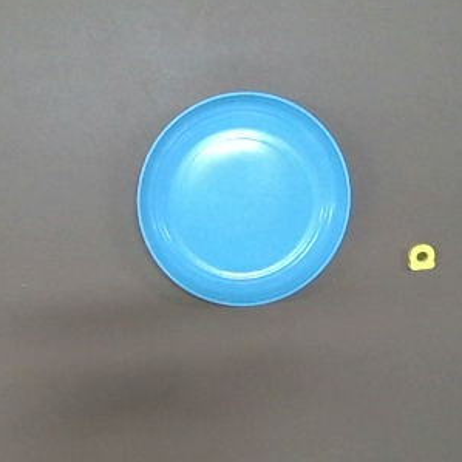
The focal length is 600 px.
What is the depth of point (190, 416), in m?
0.610
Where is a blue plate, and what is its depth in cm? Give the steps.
Location: (243, 203)
Opposite edges: (244, 93), (244, 305)
Size in pixels = 305 − 93 = 212 px
True size ≈ 19.6 cm
Distance = focal length × true size ÷ size in pixels = 600 × 19.6 ÷ 212 = 55.5 cm
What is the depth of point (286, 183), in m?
0.566
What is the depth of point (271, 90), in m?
0.559
